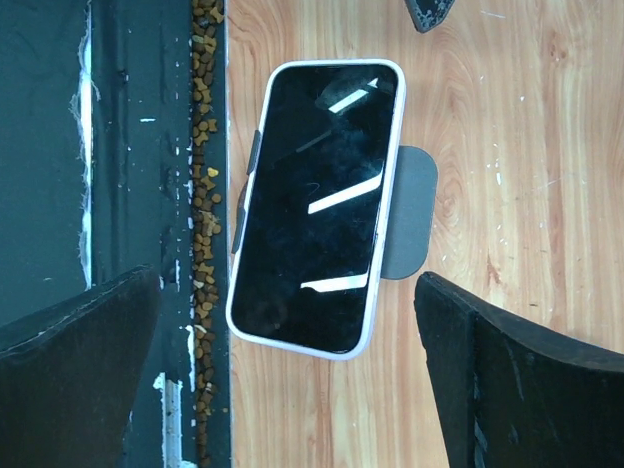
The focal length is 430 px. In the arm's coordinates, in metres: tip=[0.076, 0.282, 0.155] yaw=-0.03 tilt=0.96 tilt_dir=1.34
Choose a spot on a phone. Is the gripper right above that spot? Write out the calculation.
Phone: at (313, 209)
Spot straight below the gripper: (252, 269)
Gap right in the picture ≈ 0.028 m
Gap up in the picture ≈ 0.030 m
Picture right, in the arm's axes = (cos(yaw), sin(yaw)) = (cos(-0.03), sin(-0.03)) = (1.000, -0.030)
Picture up, in the arm's axes = (-sin(yaw), cos(yaw)) = (0.030, 1.000)
Move = gap right × picture right + gap up × picture up = 0.028 × (1.000, -0.030) + 0.030 × (0.030, 1.000) = (0.029, 0.029) m
New position = tip + move = (0.076, 0.282) + (0.029, 0.029) = (0.105, 0.311) m
Distance to move = √(0.029² + 0.029²) = 0.041 m
Lined up (within 0.02 m)? 0.041 ≥ 0.02, so no
